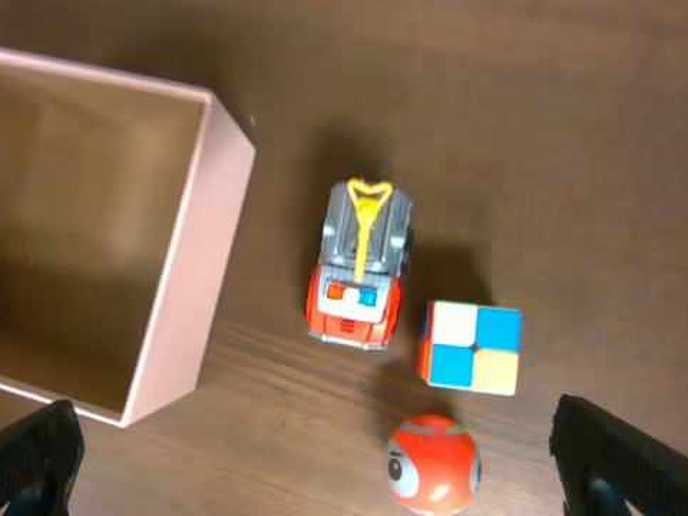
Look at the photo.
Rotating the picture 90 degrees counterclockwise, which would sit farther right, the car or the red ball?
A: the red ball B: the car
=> A
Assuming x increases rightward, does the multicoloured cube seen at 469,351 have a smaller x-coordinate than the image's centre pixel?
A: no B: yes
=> A
